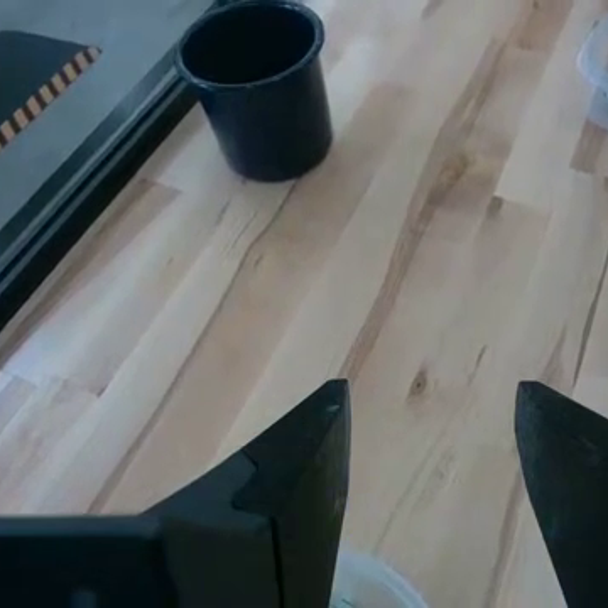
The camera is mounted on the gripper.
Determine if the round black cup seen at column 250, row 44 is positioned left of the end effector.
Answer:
yes
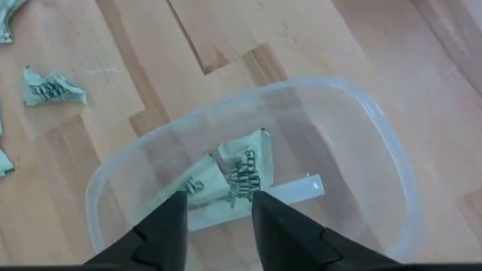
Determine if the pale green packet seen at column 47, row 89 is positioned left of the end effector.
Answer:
yes
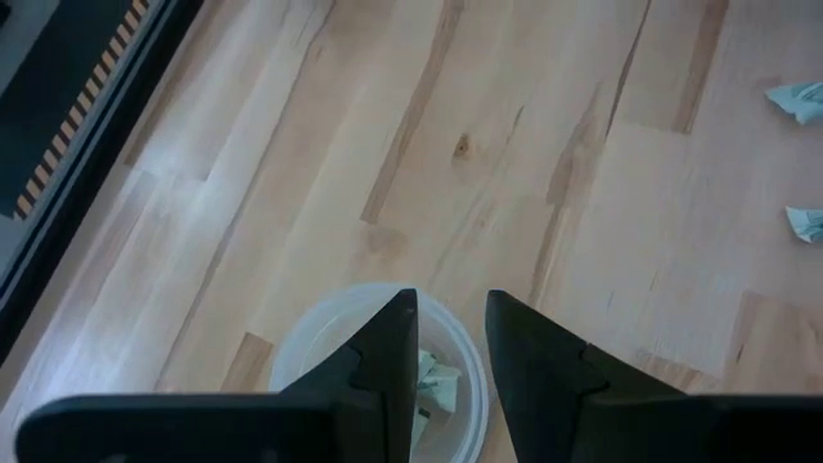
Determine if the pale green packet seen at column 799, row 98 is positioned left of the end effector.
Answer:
no
